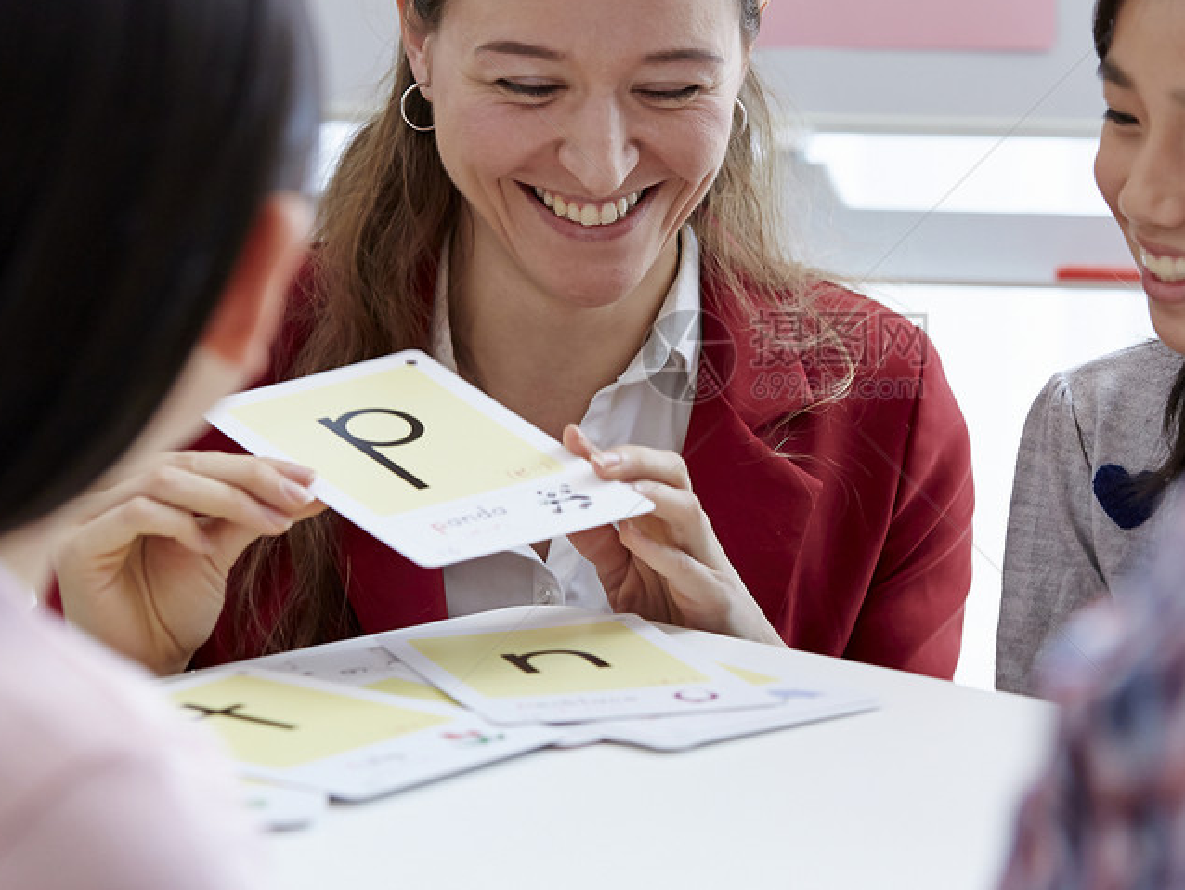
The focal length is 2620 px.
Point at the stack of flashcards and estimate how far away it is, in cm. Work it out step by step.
Location: (483, 701)
Endpoints: (188, 712), (873, 701)
Span in pixels = sqrt((873 - 188)**2 + (712 - 701)**2) = 685 px
Real span ~ 26.2 cm
Distance from the camera = focal length * real span / span in pixels = 2620 * 26.2 / 685 = 100.2 cm
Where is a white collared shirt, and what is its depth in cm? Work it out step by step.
Location: (606, 426)
Endpoints: (494, 608), (695, 236)
Span in pixels = sqrt((695 - 494)**2 + (608 - 236)**2) = 423 px
Real span ~ 20.1 cm
Distance from the camera = focal length * real span / span in pixels = 2620 * 20.1 / 423 = 124.5 cm
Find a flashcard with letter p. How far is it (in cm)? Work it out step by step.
Location: (424, 459)
Endpoints: (223, 400), (651, 508)
Span in pixels = sqrt((651 - 223)**2 + (508 - 400)**2) = 441 px
Real span ~ 18.0 cm
Distance from the camera = focal length * real span / span in pixels = 2620 * 18.0 / 441 = 106.9 cm
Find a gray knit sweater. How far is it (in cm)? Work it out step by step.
Location: (1078, 497)
Endpoints: (1007, 690), (1141, 344)
Span in pixels = sqrt((1141 - 1007)**2 + (690 - 344)**2) = 371 px
Real span ~ 17.3 cm
Distance from the camera = focal length * real span / span in pixels = 2620 * 17.3 / 371 = 122.2 cm
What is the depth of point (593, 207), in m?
1.223
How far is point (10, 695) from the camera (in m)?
0.638
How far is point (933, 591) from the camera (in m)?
1.271
